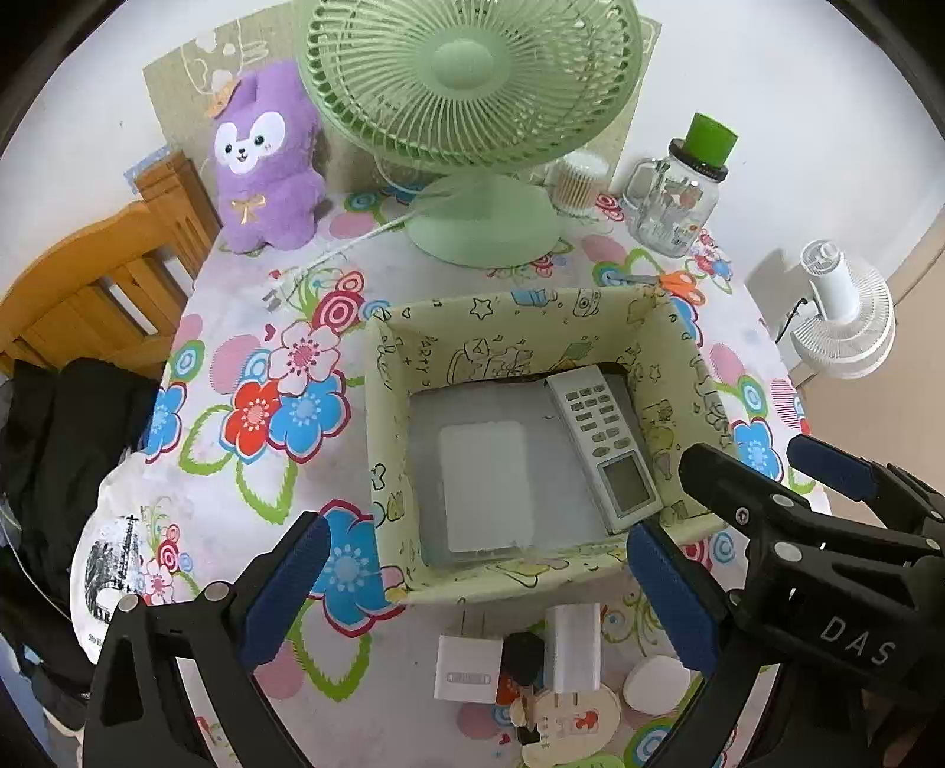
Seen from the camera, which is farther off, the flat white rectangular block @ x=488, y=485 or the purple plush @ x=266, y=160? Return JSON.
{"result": "purple plush"}

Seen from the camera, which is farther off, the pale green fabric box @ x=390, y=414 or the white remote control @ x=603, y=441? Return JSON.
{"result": "white remote control"}

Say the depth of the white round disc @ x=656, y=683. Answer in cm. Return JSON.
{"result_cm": 18.1}

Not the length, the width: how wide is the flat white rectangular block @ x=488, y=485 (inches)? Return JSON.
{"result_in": 2.0}

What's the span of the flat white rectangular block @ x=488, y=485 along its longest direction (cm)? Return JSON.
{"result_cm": 7.9}

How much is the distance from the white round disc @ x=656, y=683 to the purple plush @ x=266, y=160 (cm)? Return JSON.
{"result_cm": 55.8}

